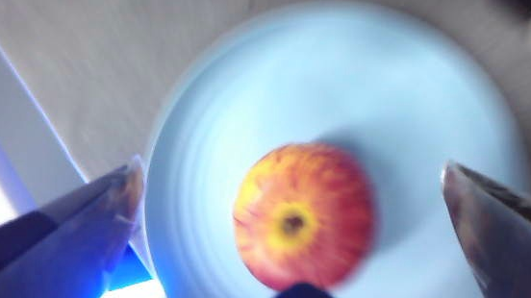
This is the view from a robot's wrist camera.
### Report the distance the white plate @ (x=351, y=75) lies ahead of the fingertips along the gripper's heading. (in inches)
4.7 in

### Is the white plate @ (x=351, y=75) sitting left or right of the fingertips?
right

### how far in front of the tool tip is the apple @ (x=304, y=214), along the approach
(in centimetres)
3.2 cm

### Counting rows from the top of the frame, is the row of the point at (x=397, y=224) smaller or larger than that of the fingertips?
larger

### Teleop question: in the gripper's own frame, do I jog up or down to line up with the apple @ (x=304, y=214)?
down

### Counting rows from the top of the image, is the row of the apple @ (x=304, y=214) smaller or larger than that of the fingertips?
larger

